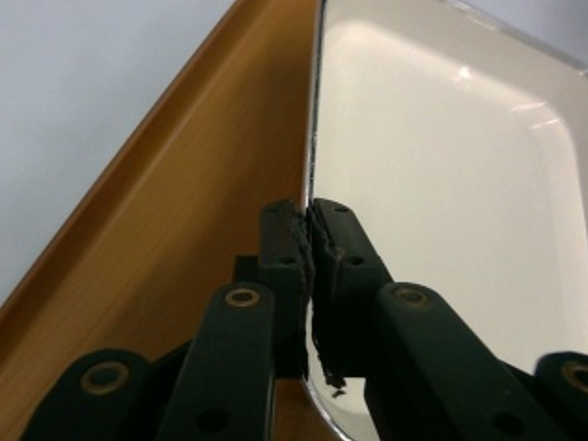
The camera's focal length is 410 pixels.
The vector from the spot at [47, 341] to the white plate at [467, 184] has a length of 171 millimetres.
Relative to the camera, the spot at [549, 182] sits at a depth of 188 millimetres.
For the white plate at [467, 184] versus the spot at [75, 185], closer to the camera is the spot at [75, 185].
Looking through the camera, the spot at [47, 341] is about 127 millimetres away.
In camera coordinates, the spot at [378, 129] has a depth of 170 millimetres.
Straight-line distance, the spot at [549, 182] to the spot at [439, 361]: 165 millimetres.
